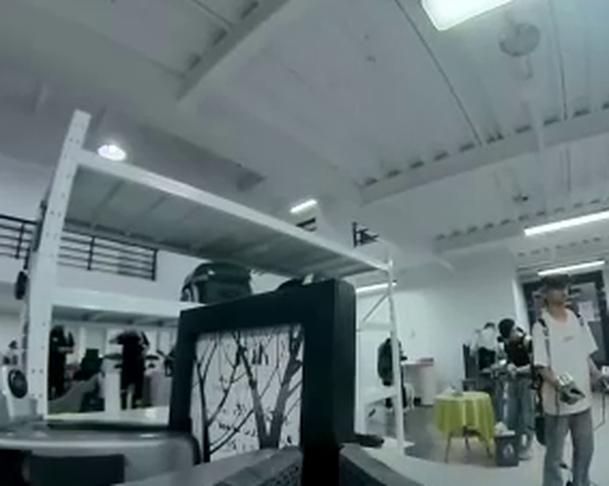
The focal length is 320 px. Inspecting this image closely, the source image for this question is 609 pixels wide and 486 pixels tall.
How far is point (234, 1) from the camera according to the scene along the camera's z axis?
1485 millimetres

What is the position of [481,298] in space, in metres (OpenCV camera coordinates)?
(3.149, 0.927, 5.242)

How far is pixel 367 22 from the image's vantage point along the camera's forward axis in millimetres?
1631

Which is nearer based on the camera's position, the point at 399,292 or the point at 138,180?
the point at 138,180

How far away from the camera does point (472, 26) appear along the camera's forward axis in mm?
1571

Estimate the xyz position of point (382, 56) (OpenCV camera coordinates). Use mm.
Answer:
(460, -1145, 1849)

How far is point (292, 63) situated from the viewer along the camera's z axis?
1905 millimetres

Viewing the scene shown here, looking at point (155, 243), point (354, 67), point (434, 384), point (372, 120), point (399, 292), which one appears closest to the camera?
point (155, 243)

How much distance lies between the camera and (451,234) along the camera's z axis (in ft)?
15.322

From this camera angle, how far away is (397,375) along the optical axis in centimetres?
199.9

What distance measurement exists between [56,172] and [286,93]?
5.391ft

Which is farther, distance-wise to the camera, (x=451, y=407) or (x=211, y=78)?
(x=451, y=407)

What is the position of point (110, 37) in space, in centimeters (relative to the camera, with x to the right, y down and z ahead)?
(-108.6, -119.2, 157.8)

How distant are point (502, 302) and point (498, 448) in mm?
3023

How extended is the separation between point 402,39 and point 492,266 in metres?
4.771

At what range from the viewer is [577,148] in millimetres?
2468

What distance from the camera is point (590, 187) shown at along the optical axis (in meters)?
3.047

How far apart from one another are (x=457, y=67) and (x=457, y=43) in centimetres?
19.5

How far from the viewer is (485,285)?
525.2 cm

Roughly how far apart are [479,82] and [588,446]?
8.773 feet

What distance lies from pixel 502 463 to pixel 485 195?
2.987 m

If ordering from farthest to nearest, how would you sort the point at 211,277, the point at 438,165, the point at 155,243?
the point at 438,165, the point at 155,243, the point at 211,277

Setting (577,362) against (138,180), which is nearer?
(138,180)
